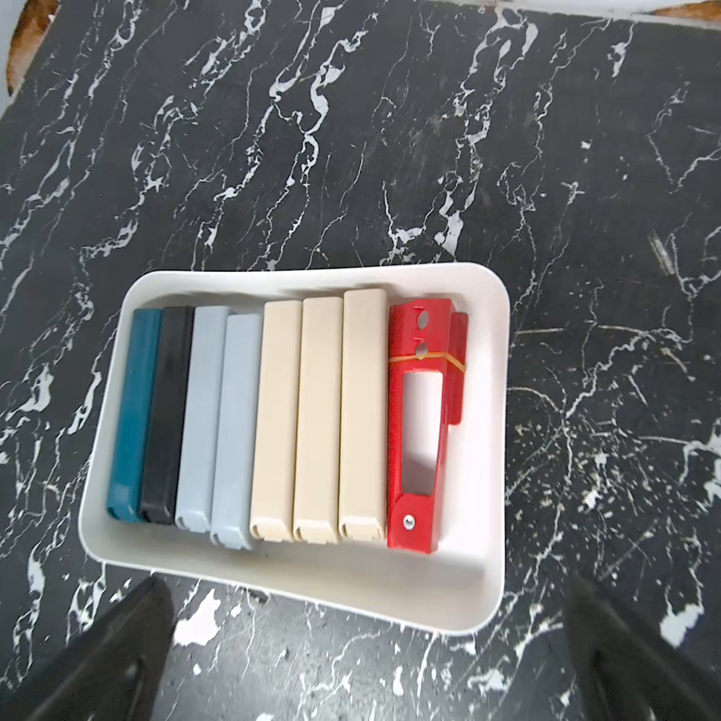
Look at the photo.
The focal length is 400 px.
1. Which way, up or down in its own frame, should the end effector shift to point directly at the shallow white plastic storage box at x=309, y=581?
down
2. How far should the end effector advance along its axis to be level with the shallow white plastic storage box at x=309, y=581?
about 100 mm
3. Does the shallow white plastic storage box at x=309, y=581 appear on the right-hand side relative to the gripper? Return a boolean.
false
